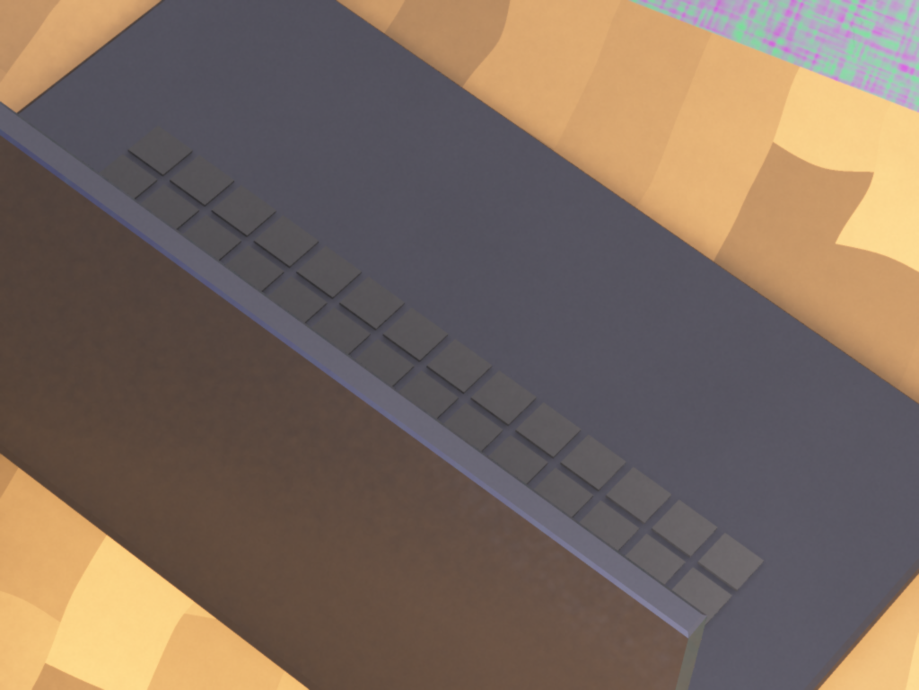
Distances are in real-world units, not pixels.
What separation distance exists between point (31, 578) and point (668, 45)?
0.344m

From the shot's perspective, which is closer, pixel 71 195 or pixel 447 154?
pixel 71 195

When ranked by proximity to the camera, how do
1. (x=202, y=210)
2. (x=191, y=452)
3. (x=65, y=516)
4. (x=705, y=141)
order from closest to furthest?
(x=191, y=452), (x=65, y=516), (x=202, y=210), (x=705, y=141)

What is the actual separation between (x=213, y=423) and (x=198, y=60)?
282 mm

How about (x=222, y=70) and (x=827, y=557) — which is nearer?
(x=827, y=557)

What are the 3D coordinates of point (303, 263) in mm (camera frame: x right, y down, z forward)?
(-53, -28, 1162)

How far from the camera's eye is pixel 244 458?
962 millimetres

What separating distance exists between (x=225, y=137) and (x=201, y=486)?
22.1cm

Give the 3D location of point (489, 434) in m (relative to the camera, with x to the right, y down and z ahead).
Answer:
(0.010, 0.030, 1.129)

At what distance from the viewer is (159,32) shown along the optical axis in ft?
3.987

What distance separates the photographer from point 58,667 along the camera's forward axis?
106.0 cm

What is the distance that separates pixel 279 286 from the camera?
1154 millimetres

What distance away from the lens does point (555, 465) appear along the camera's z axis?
1.127 meters

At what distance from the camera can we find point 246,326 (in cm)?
89.1

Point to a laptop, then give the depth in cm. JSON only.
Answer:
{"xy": [459, 324], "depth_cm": 115.7}

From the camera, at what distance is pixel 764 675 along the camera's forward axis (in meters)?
1.090

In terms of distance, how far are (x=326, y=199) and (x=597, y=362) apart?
11.2 cm

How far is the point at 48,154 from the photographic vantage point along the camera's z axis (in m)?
0.905
